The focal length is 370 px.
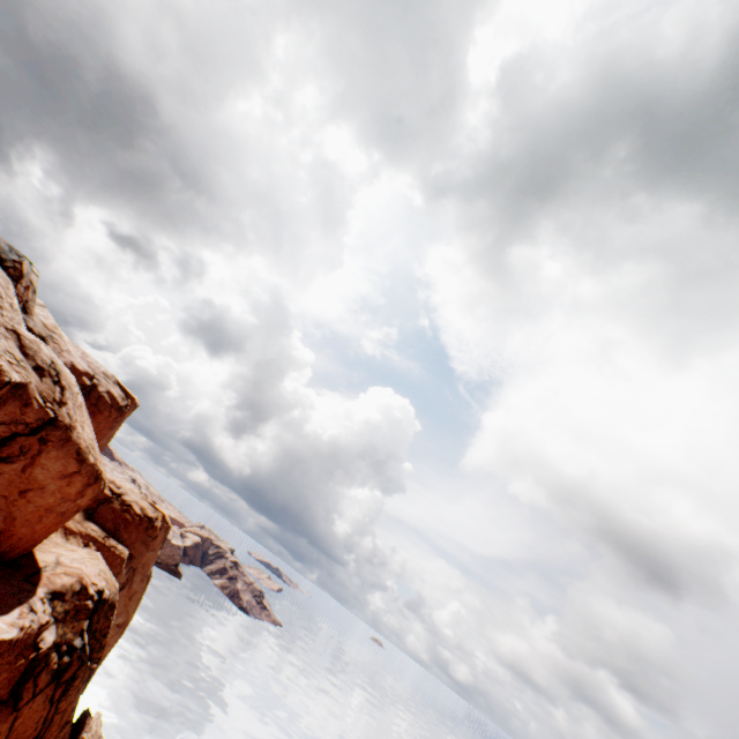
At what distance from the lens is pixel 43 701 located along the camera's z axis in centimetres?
2281

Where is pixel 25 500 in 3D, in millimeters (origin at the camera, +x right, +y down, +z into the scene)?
(-23576, 8995, 25359)

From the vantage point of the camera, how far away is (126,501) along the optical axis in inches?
1779

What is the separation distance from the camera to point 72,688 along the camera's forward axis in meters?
25.0

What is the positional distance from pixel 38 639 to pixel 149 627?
60.0m

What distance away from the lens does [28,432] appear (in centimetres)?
2430

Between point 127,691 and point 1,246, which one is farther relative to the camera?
point 127,691

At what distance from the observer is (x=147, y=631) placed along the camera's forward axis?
67500mm

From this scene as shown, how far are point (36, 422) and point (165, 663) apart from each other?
5988cm

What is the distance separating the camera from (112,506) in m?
43.4

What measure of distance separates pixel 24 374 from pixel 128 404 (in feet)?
50.0

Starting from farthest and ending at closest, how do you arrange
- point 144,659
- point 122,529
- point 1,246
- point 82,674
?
point 144,659 > point 122,529 > point 1,246 > point 82,674

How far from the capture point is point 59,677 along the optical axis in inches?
935

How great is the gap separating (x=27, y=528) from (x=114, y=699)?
37.1m

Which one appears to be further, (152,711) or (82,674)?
(152,711)

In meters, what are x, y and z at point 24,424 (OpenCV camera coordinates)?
(-22.26, 3.54, 23.86)

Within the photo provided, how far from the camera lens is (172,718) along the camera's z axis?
50.0 metres

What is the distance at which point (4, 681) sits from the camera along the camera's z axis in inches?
810

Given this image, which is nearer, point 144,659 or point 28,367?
point 28,367

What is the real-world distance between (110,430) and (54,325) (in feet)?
36.2

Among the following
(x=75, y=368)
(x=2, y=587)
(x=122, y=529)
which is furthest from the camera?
(x=122, y=529)

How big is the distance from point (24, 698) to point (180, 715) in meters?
42.8

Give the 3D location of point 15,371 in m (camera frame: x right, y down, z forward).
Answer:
(-22.24, 0.11, 23.22)
